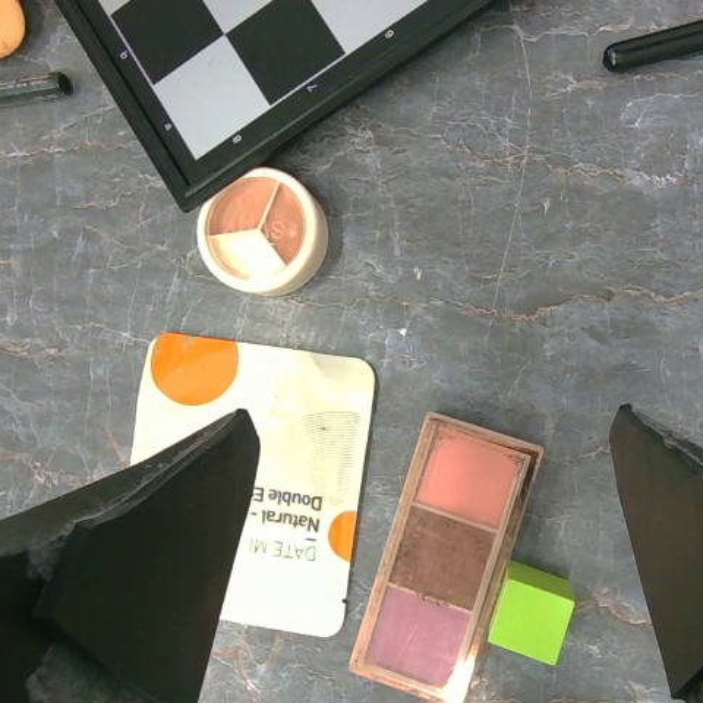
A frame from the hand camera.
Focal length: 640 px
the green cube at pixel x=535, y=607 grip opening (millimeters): 25
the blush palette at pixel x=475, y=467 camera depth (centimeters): 24.3
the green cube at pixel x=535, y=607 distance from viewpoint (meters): 0.221
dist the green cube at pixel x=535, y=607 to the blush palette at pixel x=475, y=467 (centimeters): 5.4
